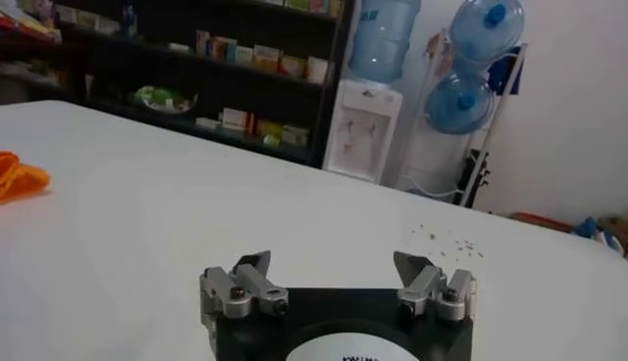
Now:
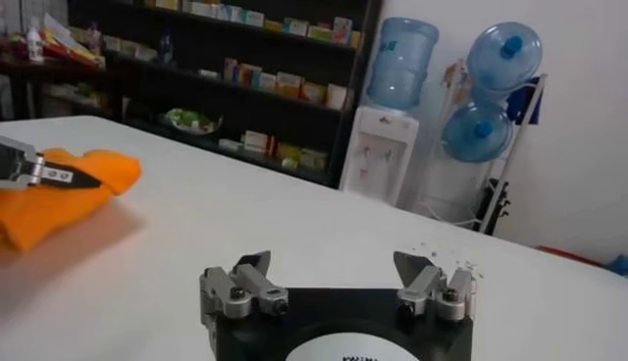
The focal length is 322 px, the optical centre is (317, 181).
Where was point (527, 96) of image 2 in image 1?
[508, 66]
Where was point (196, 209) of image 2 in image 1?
[187, 203]
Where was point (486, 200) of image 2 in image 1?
[467, 171]
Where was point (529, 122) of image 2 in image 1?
[510, 92]
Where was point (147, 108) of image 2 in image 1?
[114, 86]
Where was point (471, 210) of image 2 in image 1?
[453, 181]
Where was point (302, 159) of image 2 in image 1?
[284, 136]
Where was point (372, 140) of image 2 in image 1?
[355, 115]
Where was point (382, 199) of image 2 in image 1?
[367, 174]
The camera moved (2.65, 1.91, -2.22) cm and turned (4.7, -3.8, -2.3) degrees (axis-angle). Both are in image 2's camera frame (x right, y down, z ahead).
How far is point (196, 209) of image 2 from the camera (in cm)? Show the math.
Same point in image 1: (187, 203)
Lens distortion: small
Without the rotation = (187, 203) rotated by (-4.7, 3.8, 2.3) degrees = (209, 224)
Shift in y = 224 - 209 = 15 px
Pixels from centre = 224 - 181 = 43 px
Depth = (focal length × move down - pixels from centre × move ahead) / shift = (322 × 1.91 - 43 × (-2.22)) / 15 = (615.02 - (-95.46)) / 15 = 710.48 / 15 = 47.4 cm
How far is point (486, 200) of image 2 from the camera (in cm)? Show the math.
Same point in image 1: (467, 171)
Lens distortion: small
Without the rotation = (467, 171) rotated by (-4.7, 3.8, 2.3) degrees = (494, 204)
Shift in x = 494 - 486 = 8 px, too small to triangulate
Depth by eye ≈ 174.2 cm
